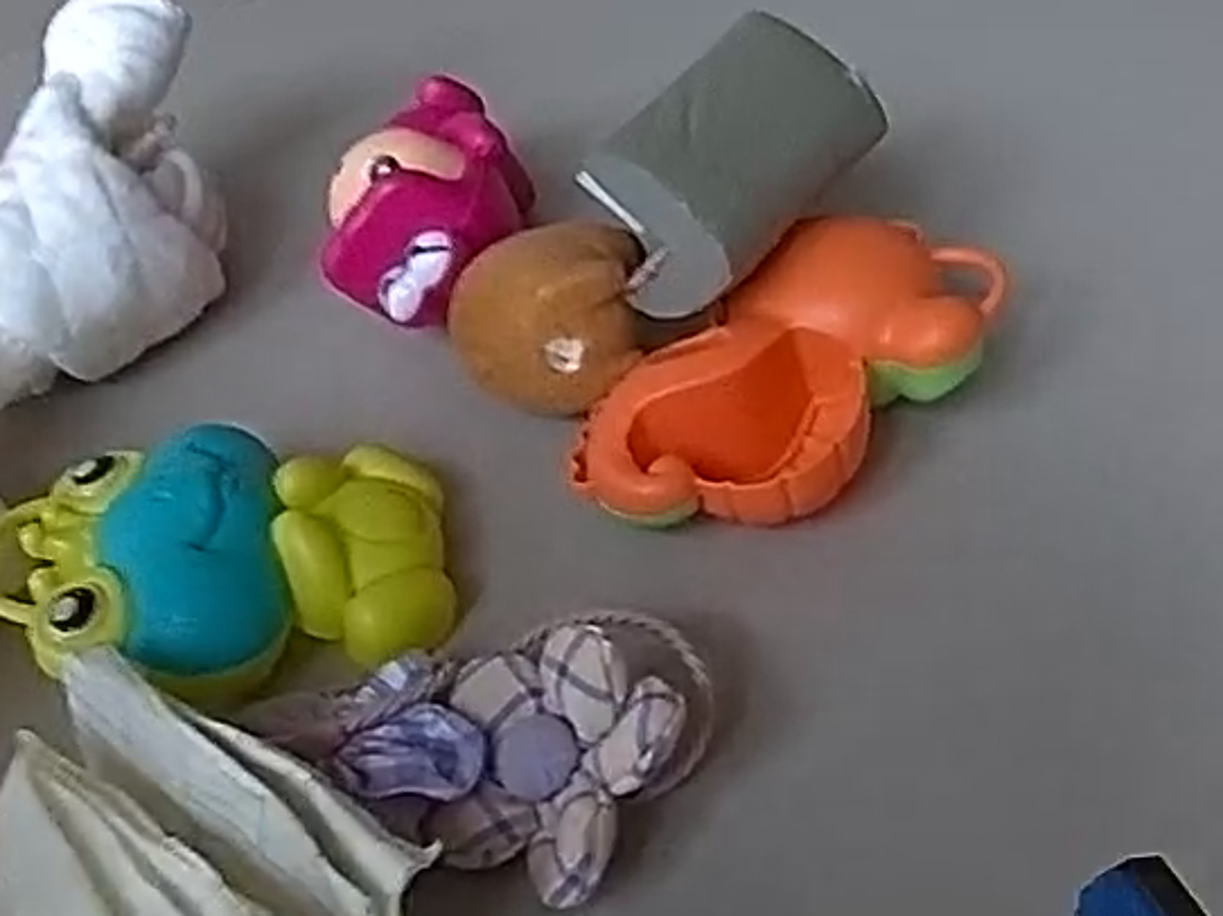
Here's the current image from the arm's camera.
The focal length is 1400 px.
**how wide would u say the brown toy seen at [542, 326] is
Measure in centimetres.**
3.5 centimetres

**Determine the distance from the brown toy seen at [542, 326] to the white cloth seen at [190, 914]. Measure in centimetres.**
11.9 centimetres

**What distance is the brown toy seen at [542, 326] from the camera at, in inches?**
9.5 inches

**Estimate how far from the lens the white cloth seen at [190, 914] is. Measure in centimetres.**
17.3 centimetres

